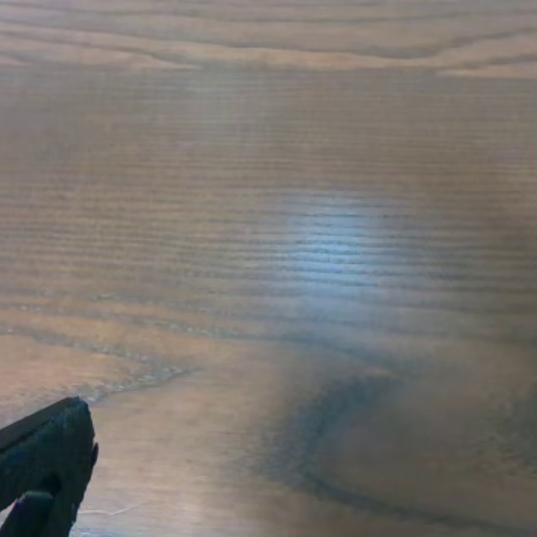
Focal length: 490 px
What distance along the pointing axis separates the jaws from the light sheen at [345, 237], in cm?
13.8 centimetres.

